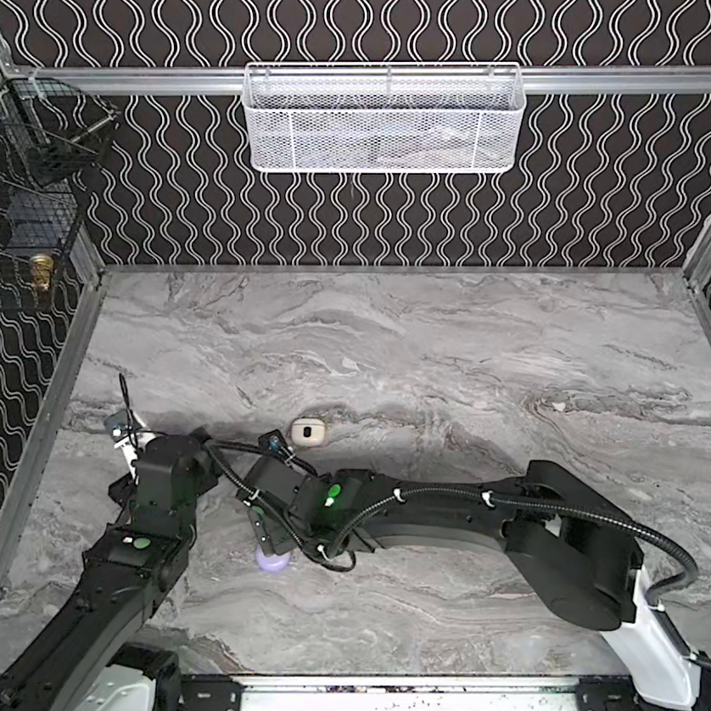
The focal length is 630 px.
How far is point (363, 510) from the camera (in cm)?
63.5
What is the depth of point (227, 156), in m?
1.089
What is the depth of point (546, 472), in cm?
54.7
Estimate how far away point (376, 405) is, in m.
1.038
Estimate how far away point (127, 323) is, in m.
1.140
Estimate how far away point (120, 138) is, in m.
1.048
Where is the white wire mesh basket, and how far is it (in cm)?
(435, 125), 96.7 cm
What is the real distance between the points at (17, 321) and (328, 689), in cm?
72.5
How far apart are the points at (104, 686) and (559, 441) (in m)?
0.701
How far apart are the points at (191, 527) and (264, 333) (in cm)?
49.0
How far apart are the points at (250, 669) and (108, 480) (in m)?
0.356
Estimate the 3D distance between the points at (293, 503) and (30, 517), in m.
0.475
